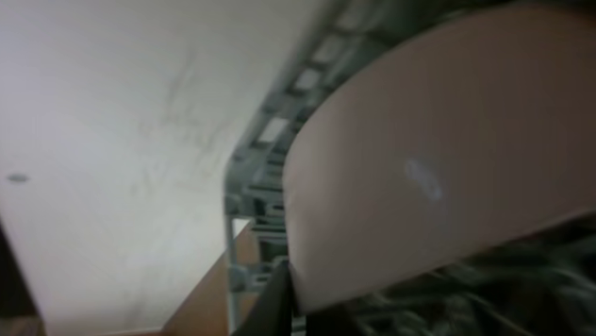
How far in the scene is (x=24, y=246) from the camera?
534mm

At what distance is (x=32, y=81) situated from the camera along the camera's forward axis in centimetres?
29.1

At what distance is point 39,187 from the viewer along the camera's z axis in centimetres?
41.4

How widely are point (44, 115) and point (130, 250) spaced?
0.379 meters

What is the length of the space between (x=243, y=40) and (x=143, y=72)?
0.108 metres

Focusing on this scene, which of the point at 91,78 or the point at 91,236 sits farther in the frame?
the point at 91,236

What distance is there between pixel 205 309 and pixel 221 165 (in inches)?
19.30

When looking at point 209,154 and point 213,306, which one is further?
point 213,306

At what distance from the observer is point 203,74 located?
0.322m

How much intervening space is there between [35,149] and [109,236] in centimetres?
25.2

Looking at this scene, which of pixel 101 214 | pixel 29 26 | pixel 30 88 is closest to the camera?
pixel 29 26

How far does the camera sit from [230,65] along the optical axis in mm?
319

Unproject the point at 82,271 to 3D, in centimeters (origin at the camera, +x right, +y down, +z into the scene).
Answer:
(-47.2, 22.6, 65.9)

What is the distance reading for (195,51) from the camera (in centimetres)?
30.0

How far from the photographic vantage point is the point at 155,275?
0.756 m

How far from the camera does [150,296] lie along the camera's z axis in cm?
88.4

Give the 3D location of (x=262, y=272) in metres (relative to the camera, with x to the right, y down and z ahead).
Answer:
(-0.041, 0.121, 0.357)

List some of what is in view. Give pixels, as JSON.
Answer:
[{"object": "white bowl", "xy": [438, 159]}]
